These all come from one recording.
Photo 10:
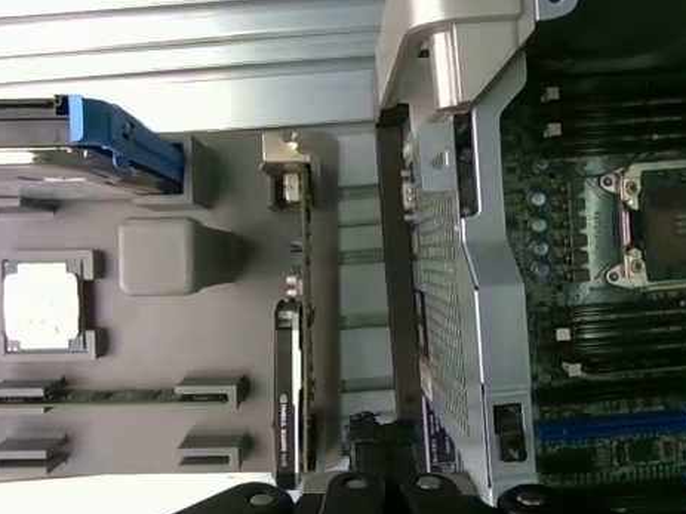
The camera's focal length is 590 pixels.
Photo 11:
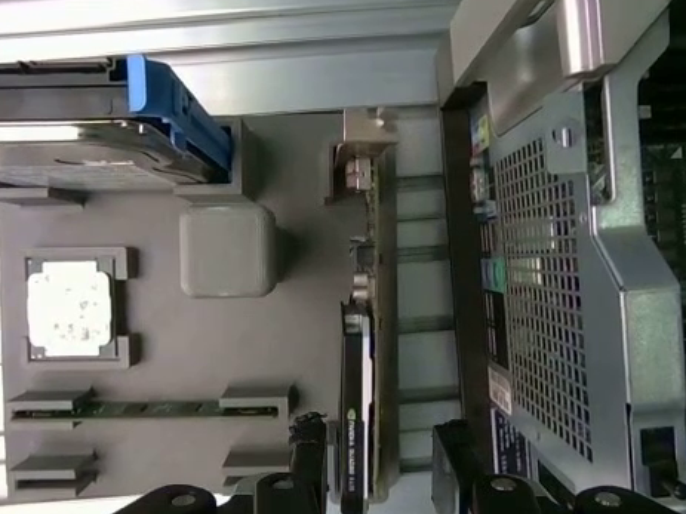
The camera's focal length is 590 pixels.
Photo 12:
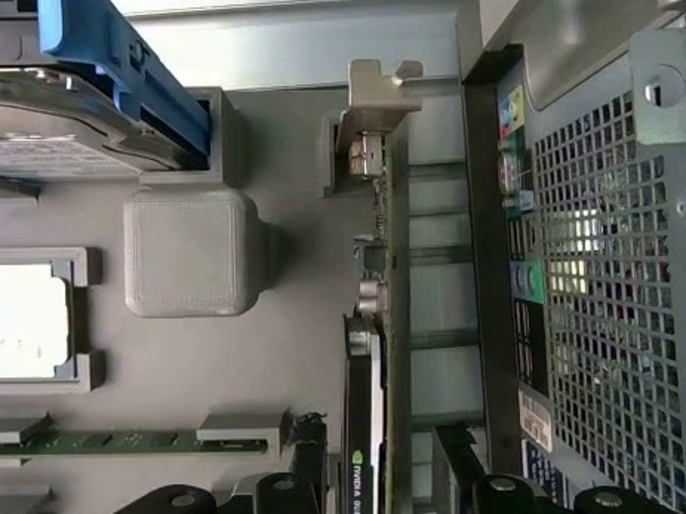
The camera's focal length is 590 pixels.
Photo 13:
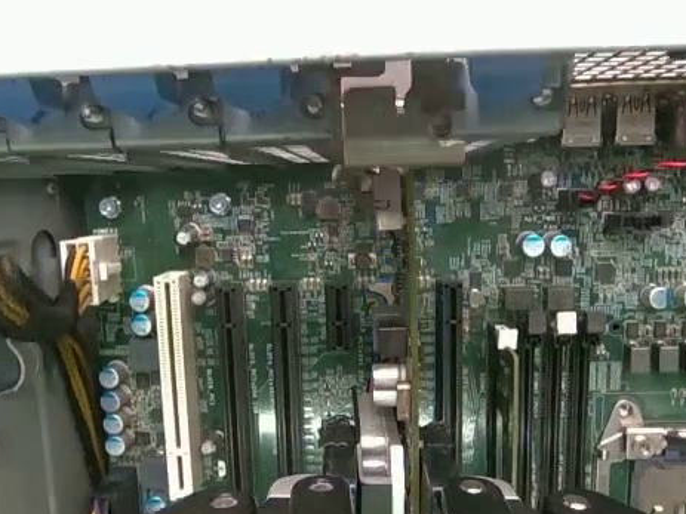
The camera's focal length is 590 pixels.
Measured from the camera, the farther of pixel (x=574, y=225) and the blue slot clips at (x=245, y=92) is pixel (x=574, y=225).
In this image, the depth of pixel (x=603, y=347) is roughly 21.7 centimeters.
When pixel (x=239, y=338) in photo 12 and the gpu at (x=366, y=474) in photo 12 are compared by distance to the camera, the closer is the gpu at (x=366, y=474) in photo 12.
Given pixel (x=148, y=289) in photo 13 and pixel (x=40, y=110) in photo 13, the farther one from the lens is pixel (x=148, y=289) in photo 13.
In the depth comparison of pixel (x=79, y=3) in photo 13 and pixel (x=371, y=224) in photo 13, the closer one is pixel (x=79, y=3) in photo 13.
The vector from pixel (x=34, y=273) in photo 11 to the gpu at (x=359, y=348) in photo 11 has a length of 18.1 centimeters.
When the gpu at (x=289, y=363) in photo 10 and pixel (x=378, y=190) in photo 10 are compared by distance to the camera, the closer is the gpu at (x=289, y=363) in photo 10.
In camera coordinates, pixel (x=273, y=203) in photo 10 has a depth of 32.0 centimeters.
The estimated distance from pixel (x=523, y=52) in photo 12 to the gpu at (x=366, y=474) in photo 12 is 16.5 centimeters.
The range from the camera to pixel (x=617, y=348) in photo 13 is 21.7 centimeters.
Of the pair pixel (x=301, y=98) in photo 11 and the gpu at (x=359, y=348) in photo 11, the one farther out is pixel (x=301, y=98) in photo 11.
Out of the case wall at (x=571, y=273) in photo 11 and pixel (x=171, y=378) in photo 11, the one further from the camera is pixel (x=171, y=378) in photo 11.
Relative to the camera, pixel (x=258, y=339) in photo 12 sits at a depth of 27.1 centimeters.
